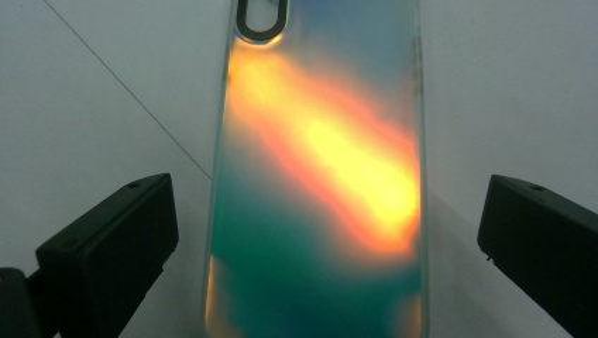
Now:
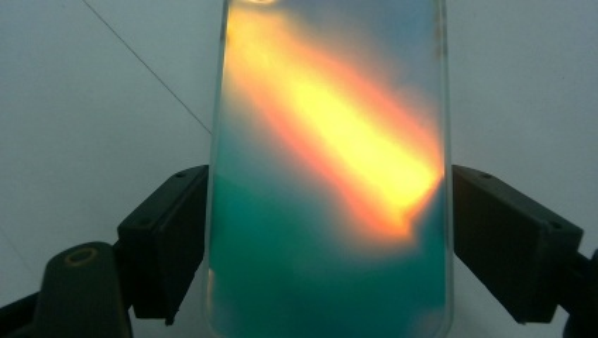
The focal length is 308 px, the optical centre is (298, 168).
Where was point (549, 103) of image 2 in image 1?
[554, 118]
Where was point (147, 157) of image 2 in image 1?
[113, 176]
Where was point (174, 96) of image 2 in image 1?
[143, 108]
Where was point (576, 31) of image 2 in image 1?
[583, 39]
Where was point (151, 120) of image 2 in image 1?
[118, 135]
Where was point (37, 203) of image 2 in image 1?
out of view
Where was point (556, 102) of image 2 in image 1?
[562, 117]
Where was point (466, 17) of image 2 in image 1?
[465, 22]
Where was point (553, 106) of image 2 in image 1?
[559, 122]
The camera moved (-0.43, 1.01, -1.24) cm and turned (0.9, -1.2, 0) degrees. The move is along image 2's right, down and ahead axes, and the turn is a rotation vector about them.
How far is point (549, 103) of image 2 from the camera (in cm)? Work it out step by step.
Match in image 1: (554, 118)
Lens distortion: small
With the camera's turn undone = (554, 118) rotated by (-0.9, 1.2, 0) degrees = (564, 122)
Parallax in y = 122 − 103 = 19 px
Pixels from centre = 122 − 168 = -46 px
Depth = (focal length × move down − pixels from centre × move ahead) ÷ parallax = (308 × 1.01 − (-46) × (-1.24)) ÷ 19 = (311.08 − 57.04) ÷ 19 = 254.04 ÷ 19 = 13.4 cm
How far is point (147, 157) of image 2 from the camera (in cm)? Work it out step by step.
Match in image 1: (113, 176)
Lens distortion: small
With the camera's turn undone = (113, 176) rotated by (-0.9, 1.2, 0) degrees = (122, 181)
Parallax in x = 122 − 147 = -25 px
Pixels from centre = 122 − 298 = -176 px
Depth = (focal length × move right − pixels from centre × move ahead) ÷ parallax = (308 × (-0.43) − (-176) × (-1.24)) ÷ (-25) = (-132.44 − 218.24) ÷ (-25) = -350.68 ÷ (-25) = 14.0 cm
